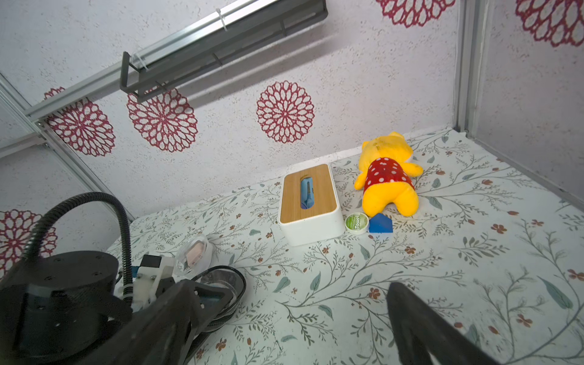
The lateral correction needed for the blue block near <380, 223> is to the right.
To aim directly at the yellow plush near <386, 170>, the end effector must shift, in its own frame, down.
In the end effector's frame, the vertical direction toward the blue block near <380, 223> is down.
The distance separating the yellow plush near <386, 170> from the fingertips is 36.6 cm.
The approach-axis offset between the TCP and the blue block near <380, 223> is 25.2 cm.
